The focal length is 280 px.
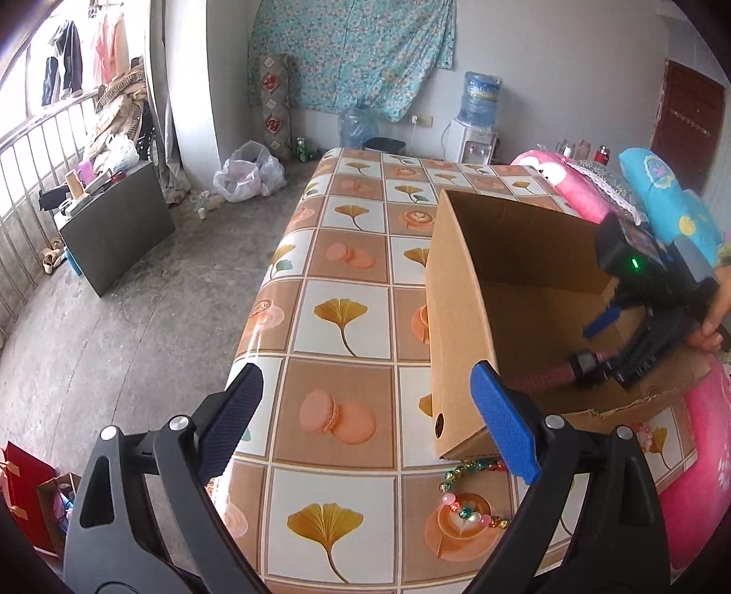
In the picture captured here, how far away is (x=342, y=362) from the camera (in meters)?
0.244

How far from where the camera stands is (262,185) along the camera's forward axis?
1375 mm

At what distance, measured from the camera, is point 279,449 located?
0.185 metres

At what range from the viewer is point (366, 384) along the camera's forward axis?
0.758 feet

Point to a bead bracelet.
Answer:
(466,498)

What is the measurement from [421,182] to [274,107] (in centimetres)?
147.6

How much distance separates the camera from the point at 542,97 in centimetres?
142.3

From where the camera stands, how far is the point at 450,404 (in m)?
0.174

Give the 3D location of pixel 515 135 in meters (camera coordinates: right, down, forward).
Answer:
(1.133, -1.197, 1.688)

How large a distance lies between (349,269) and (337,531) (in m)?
0.269

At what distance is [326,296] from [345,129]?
1.695 metres

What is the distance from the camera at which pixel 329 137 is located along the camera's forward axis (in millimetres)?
1785

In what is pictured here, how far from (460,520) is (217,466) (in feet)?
0.617

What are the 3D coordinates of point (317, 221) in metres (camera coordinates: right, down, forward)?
(-0.072, -0.100, 0.390)

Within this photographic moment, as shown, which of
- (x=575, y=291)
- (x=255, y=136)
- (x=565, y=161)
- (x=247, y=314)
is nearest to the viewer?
(x=575, y=291)

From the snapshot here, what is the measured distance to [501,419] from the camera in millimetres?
79

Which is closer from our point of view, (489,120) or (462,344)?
(462,344)

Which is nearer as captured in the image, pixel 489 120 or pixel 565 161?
pixel 565 161

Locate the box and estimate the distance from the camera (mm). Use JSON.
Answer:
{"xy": [457, 320], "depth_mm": 187}
